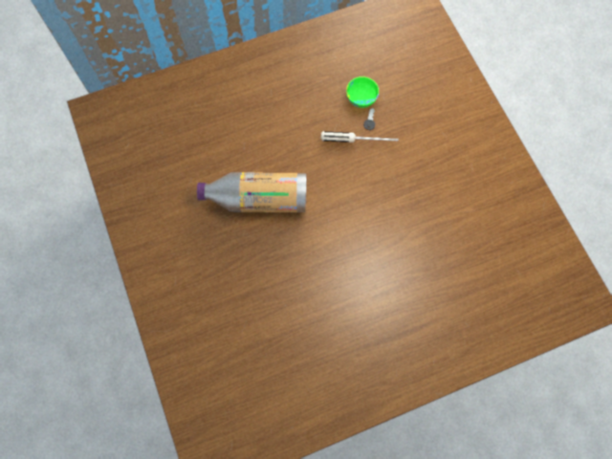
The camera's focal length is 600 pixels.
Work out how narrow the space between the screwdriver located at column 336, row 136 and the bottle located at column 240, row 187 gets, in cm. 8.7 cm.
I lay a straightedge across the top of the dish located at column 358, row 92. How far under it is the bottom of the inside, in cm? 1.4 cm.
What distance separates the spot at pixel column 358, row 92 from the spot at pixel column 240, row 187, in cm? 31.0 cm.
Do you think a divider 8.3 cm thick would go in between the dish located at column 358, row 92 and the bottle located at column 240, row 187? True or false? True.
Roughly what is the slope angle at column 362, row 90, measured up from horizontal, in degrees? 0 degrees.
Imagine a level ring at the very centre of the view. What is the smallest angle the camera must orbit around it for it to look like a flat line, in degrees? 71 degrees.
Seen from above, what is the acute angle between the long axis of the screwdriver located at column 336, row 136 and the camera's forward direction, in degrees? 87 degrees.
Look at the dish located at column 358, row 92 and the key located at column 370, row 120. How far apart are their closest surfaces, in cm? 0.6 cm.
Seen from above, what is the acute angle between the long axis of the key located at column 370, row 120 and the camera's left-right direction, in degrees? 68 degrees.
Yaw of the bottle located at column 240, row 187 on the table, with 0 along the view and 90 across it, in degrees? 90 degrees.
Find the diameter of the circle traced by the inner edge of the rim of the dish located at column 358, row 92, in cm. 5.8 cm.
